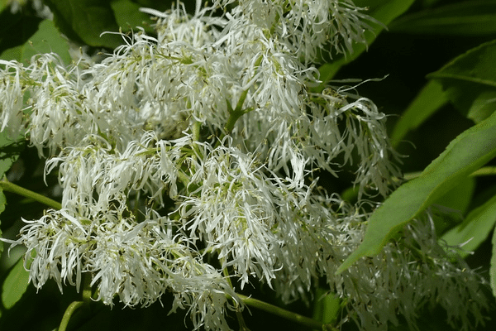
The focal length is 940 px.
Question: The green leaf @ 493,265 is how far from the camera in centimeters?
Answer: 59.4

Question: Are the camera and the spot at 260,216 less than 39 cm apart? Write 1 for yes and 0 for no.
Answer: 0

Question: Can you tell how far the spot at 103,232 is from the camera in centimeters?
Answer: 62.0

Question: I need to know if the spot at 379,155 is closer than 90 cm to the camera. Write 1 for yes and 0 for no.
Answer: 1

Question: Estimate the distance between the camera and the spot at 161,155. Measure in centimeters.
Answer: 63.1

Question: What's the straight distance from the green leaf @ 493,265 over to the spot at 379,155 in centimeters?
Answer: 12.2

